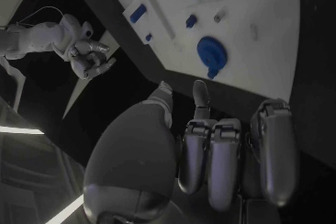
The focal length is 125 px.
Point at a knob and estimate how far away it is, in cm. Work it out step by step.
Pixel: (211, 54)
Edge pixels: (204, 37), (220, 68)
Size in pixels = sqrt((220 - 204)**2 + (68 - 37)**2) = 35 px
Physical size ~ 5.8 cm
Depth = focal length * physical size / size in pixels = 125 * 5.8 / 35 = 20.7 cm
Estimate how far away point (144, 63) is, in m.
0.590
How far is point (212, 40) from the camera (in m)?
0.198
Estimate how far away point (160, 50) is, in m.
0.375
